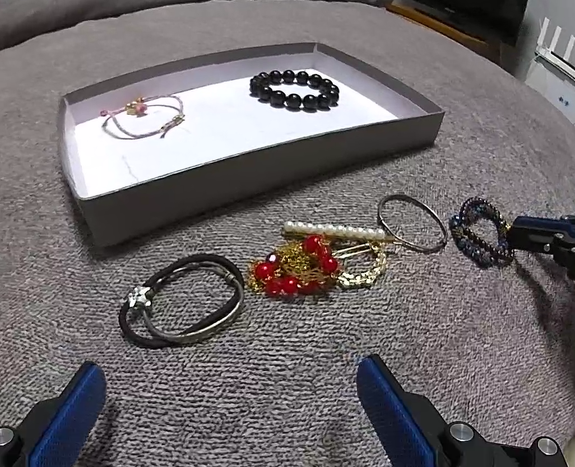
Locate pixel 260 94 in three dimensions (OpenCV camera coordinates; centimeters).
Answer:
(-2.2, -13.3, 31.1)

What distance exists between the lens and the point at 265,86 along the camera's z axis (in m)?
0.31

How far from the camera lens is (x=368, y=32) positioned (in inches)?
23.77

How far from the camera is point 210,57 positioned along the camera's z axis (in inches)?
12.47

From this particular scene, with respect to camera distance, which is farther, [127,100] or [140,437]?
[127,100]

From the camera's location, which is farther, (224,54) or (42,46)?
(42,46)

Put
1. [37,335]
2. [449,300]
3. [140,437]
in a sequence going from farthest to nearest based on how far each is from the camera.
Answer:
[449,300]
[37,335]
[140,437]

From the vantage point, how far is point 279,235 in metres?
0.19

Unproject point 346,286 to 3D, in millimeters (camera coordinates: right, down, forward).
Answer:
(30, 27, 172)

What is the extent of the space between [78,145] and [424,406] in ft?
0.96

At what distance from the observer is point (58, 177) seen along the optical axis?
21.5 cm

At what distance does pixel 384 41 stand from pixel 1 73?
0.68 meters

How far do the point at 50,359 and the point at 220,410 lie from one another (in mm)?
83

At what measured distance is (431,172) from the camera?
256 mm

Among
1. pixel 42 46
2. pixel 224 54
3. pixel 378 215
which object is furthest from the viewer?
pixel 42 46

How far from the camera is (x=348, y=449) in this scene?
122 millimetres

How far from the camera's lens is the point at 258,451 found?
0.381 ft

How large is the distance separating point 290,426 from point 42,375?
11.3 cm

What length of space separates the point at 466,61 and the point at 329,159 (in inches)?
23.62

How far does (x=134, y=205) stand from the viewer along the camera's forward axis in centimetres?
16.3

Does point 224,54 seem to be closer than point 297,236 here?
No

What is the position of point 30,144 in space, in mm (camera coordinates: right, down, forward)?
(-228, -90, 244)

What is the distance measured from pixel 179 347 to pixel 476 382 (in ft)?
0.51
